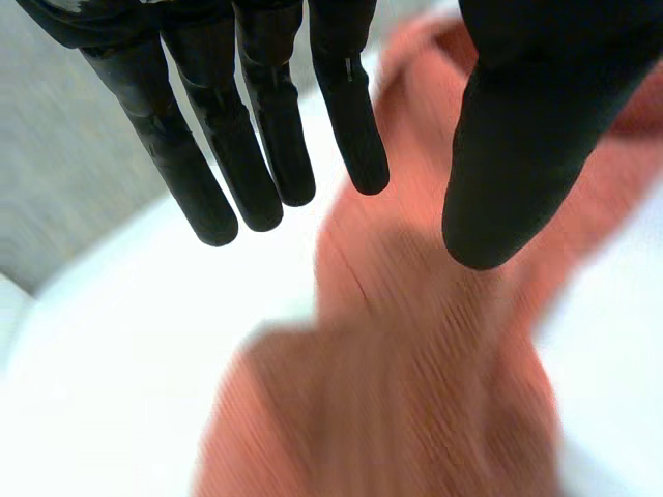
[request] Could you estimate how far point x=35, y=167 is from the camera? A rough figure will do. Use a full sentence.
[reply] The distance from the camera to point x=35, y=167 is 624 mm.
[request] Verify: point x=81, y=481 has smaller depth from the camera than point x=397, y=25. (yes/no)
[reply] Yes
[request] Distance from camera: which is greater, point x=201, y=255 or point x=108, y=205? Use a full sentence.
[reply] Measured from the camera, the farther of point x=201, y=255 and point x=108, y=205 is point x=108, y=205.
